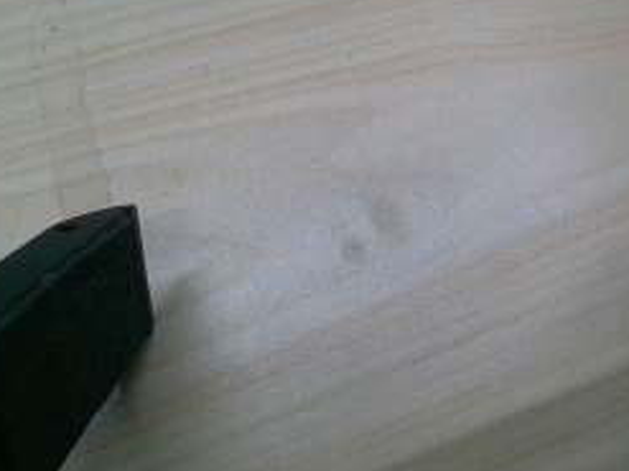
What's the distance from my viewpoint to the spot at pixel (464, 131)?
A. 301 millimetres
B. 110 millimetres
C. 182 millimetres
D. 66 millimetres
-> B.
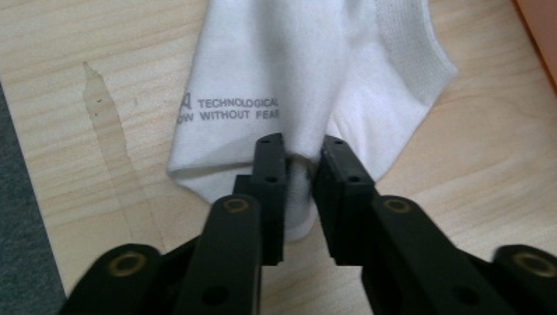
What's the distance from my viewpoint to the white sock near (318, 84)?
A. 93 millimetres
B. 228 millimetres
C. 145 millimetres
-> A.
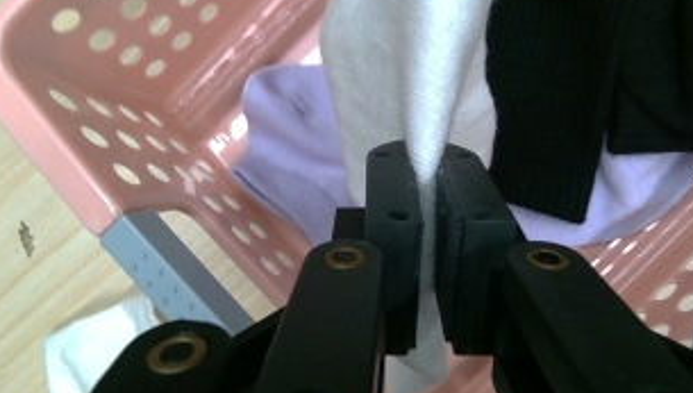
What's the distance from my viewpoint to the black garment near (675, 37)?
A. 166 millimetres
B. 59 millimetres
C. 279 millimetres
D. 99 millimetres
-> A.
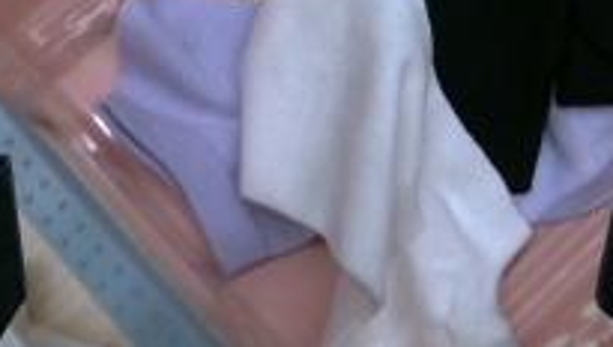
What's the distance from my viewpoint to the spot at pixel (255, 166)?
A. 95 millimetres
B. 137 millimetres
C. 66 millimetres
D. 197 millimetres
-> D.
